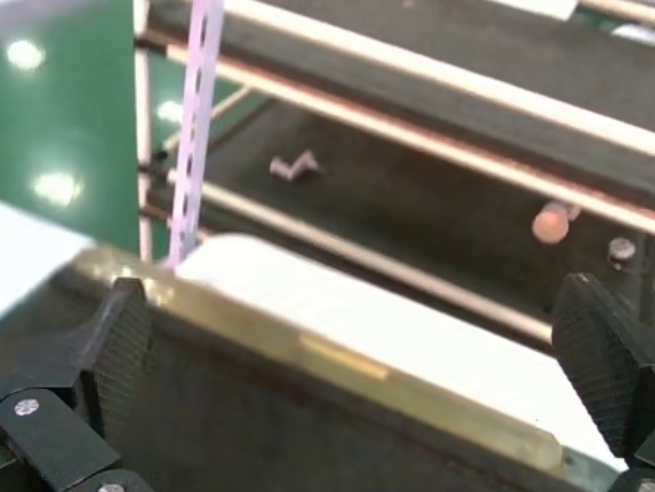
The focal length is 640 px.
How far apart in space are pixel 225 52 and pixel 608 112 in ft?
2.190

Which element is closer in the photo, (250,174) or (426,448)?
(426,448)

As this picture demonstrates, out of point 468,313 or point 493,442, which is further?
point 468,313

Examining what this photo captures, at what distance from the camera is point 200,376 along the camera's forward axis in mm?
501

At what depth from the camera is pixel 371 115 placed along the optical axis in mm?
1040

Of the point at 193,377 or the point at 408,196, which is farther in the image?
the point at 408,196

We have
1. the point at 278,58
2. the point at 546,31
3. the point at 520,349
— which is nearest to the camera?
the point at 520,349

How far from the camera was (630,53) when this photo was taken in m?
1.379

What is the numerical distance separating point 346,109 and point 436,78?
6.27 inches

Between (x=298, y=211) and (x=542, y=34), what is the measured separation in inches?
25.39

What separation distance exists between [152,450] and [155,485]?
27 millimetres

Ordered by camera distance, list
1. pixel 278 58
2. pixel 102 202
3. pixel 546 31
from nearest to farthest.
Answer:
pixel 278 58 < pixel 546 31 < pixel 102 202

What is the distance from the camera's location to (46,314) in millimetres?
527

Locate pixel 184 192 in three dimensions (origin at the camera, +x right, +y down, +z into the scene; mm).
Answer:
(-148, -55, 661)

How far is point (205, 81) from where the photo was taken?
58.7cm

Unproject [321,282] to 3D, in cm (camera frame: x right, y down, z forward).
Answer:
(-0.7, 3.8, 66.9)

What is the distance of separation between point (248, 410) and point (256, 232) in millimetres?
825

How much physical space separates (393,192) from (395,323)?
34.94 inches

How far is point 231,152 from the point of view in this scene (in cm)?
148.6

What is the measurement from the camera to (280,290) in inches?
25.35

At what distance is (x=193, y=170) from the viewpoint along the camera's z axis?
647 mm

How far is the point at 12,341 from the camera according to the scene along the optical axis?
0.503 meters

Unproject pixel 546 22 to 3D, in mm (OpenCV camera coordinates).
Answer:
(488, -497, 1450)
